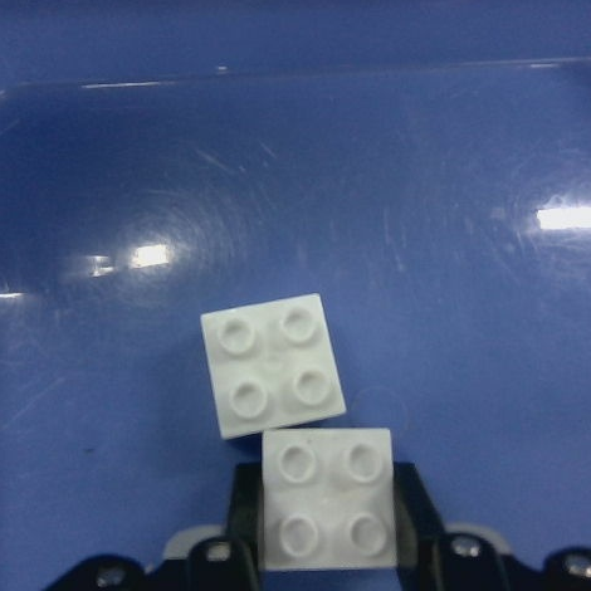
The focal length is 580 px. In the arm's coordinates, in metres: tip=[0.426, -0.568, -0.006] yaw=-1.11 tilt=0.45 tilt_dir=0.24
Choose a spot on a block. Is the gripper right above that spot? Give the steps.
Block: pixel (269, 351)
Where the gripper would land: (324, 499)
Gap right in the picture ≈ -0.017 m
Gap up in the picture ≈ 0.036 m
Picture right, in the arm's axes = (cos(yaw), sin(yaw)) = (cos(-1.11), sin(-1.11)) = (0.445, -0.896)
Picture up, in the arm's axes = (-sin(yaw), cos(yaw)) = (0.896, 0.445)
Move = gap right * picture right + gap up * picture up = -0.017 * (0.445, -0.896) + 0.036 * (0.896, 0.445) = (0.025, 0.031) m
Target = tip + move = (0.426, -0.568) + (0.025, 0.031) = (0.451, -0.537) m
Distance to move = sqrt(0.025^2 + 0.031^2) = 0.040 m
Lined up (within 0.02 m)? 0.040 >= 0.02, so no
